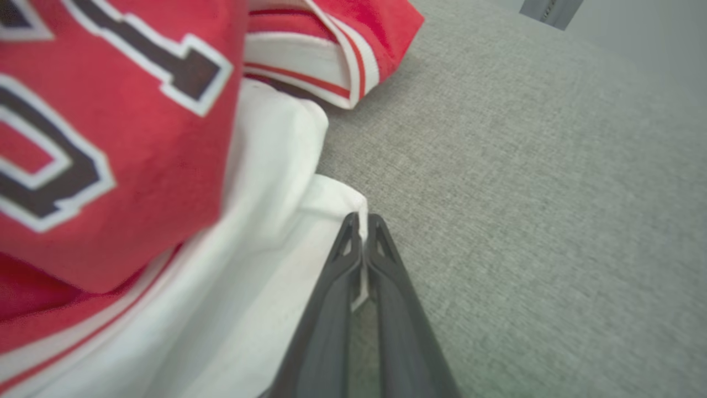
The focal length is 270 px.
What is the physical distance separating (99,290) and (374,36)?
0.416 feet

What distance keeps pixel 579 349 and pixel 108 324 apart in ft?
0.446

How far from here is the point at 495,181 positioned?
112mm

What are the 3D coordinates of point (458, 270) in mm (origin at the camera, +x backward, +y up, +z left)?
(-95, -25, -37)

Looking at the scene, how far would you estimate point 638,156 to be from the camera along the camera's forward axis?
12.1cm

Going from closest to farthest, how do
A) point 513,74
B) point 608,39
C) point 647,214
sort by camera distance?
point 647,214, point 513,74, point 608,39

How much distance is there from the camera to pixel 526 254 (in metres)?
0.098

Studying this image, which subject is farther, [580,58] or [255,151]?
[580,58]

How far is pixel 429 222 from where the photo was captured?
10.3 centimetres

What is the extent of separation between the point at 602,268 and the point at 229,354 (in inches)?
5.05

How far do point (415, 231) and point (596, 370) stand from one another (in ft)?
0.231

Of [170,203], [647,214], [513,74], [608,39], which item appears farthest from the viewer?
[608,39]

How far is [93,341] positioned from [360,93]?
0.380ft

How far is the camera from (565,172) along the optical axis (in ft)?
0.377

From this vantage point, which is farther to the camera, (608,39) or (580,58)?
(608,39)

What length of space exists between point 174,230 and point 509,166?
124 millimetres

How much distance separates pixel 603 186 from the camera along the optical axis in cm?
11.2

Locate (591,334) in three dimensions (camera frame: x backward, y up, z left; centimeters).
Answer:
(-8.5, -4.5, -7.8)

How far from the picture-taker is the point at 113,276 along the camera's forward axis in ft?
0.213

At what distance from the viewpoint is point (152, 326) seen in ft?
0.209

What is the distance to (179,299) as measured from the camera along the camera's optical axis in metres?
0.067

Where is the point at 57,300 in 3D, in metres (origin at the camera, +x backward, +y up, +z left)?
(-0.067, -0.027, 0.077)

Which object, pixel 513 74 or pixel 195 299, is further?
pixel 513 74
